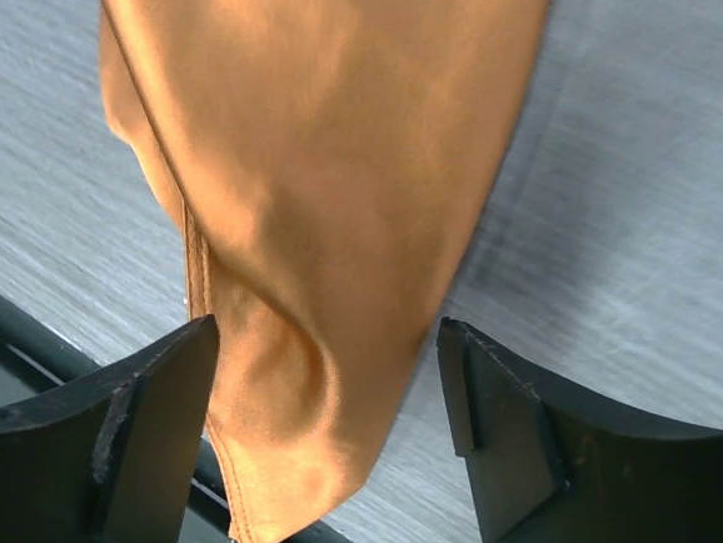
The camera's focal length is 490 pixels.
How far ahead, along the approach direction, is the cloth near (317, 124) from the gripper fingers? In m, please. Approximately 0.050 metres.
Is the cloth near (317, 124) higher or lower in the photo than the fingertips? Higher.
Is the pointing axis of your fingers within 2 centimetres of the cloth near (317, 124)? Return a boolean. False
